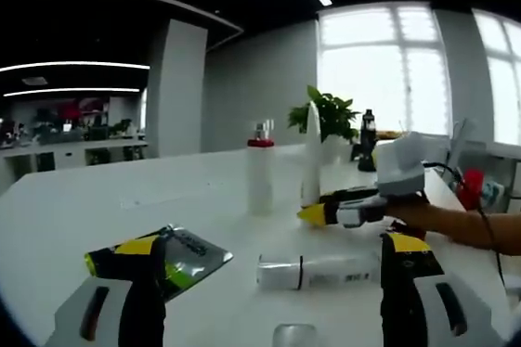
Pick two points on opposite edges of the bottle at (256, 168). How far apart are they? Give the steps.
Physical size ≈ 4.1 cm
Edge pixels: (247, 168), (271, 168)
Apparent size = 271 - 247 = 24 px
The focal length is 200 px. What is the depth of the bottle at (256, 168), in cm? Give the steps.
Depth = focal length * physical size / apparent size = 200 * 4.1 / 24 = 34.2 cm
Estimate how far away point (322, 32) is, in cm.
224.5
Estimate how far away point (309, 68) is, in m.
2.40
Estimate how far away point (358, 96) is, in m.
2.09
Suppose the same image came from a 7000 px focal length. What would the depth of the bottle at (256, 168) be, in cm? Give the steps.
Depth = focal length * physical size / apparent size = 7000 * 4.1 / 24 = 1195.8 cm
